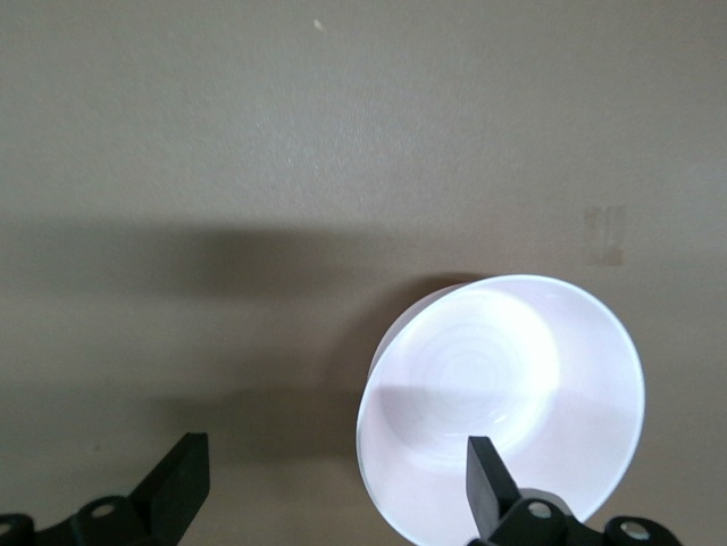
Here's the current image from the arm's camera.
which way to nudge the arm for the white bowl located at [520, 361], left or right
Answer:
right
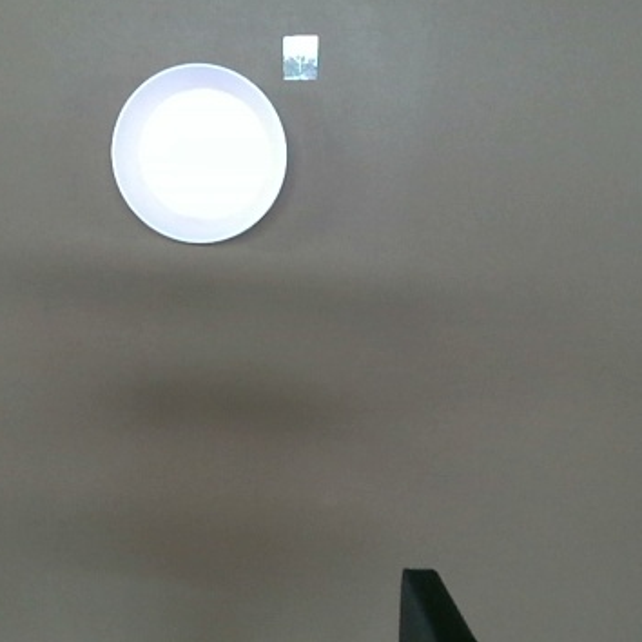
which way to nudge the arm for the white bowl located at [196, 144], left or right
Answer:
left
